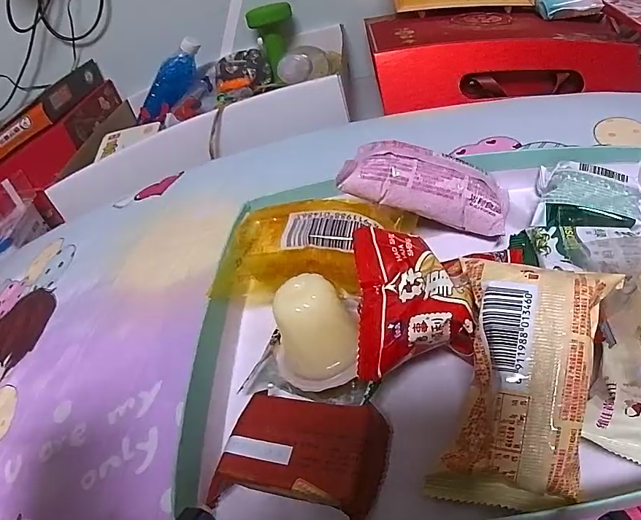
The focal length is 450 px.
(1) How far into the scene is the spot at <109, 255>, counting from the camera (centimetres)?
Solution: 39.5 centimetres
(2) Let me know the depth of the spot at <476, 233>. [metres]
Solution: 0.265 metres
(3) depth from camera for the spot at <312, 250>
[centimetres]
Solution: 22.7 centimetres
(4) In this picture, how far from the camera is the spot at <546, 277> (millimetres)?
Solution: 150 millimetres
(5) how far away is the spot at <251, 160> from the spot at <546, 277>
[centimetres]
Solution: 34.4 centimetres
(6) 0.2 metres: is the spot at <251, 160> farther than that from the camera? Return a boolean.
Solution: True
